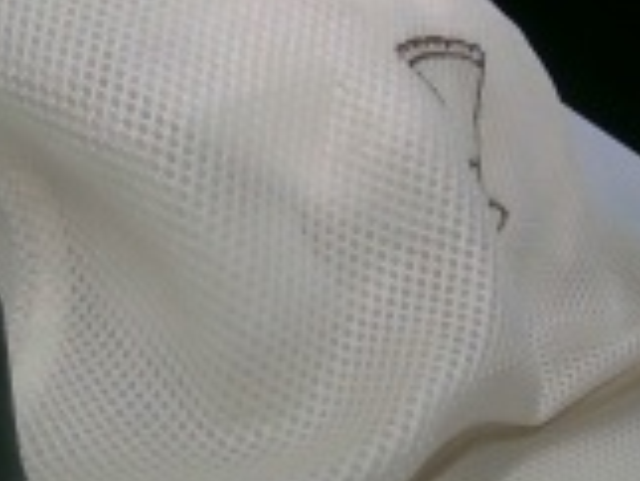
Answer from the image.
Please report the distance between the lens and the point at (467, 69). It's roughly 29.9 centimeters from the lens.
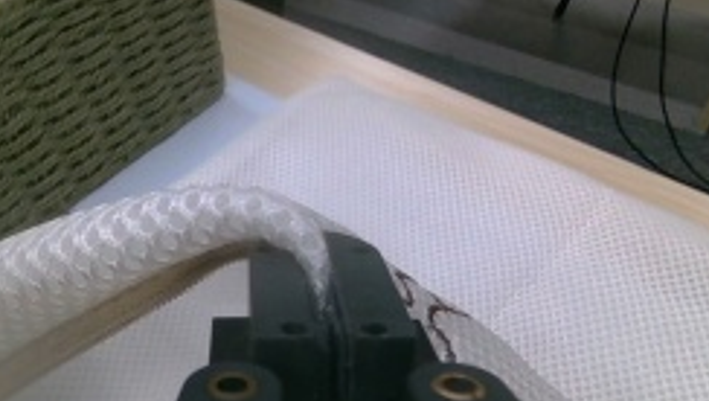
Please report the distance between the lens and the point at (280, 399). It's roughly 6.7 centimeters from the lens.
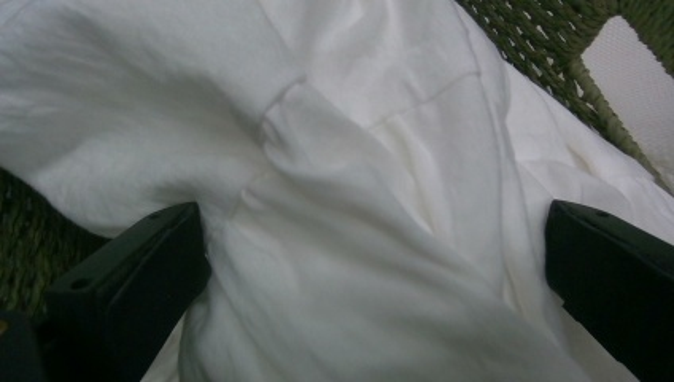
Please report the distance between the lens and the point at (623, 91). It's roughly 24.4 centimeters from the lens.
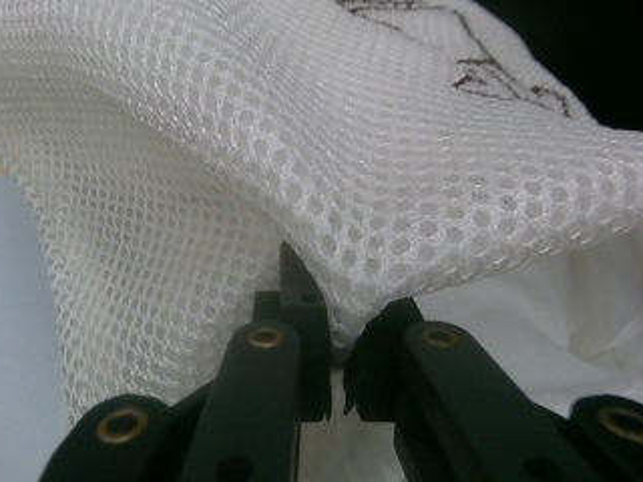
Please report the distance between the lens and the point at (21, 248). It's roughly 21.3 centimeters from the lens.
